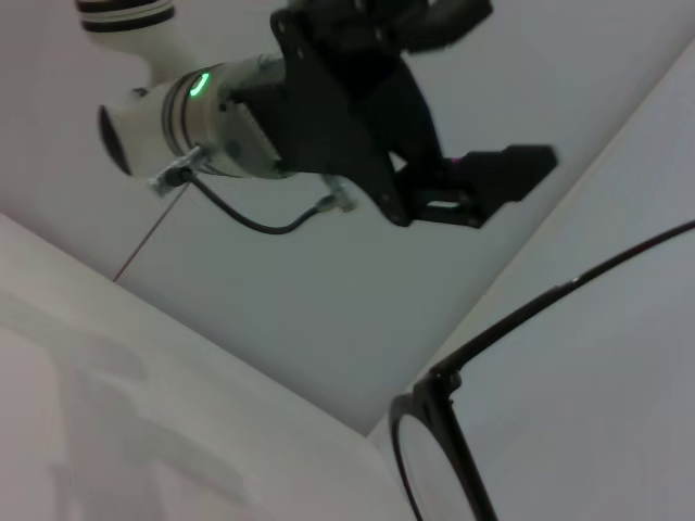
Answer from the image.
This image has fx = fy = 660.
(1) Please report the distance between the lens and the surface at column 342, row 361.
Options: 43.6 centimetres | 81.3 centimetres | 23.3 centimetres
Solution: 81.3 centimetres
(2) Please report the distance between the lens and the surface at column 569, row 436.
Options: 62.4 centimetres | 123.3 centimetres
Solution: 62.4 centimetres
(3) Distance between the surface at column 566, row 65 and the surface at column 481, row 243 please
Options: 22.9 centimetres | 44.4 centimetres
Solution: 22.9 centimetres
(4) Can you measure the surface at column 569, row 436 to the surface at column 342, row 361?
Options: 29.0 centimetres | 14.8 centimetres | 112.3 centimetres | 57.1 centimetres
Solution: 29.0 centimetres
